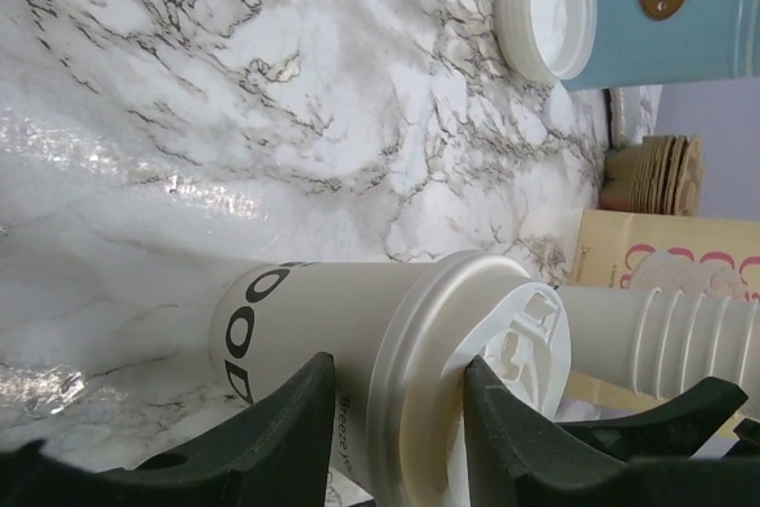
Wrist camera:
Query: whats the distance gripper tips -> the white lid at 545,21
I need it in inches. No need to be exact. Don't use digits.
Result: twelve inches
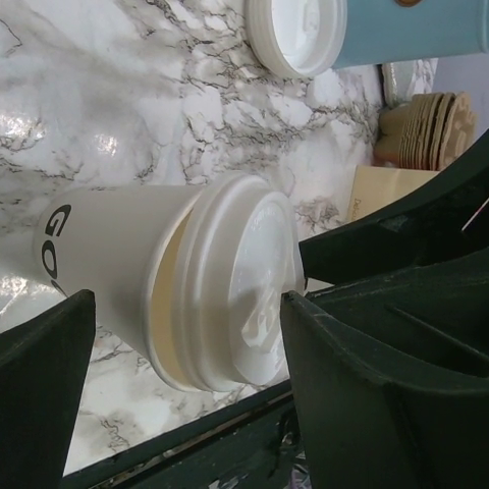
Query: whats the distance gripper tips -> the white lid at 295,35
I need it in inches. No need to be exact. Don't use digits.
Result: ten inches
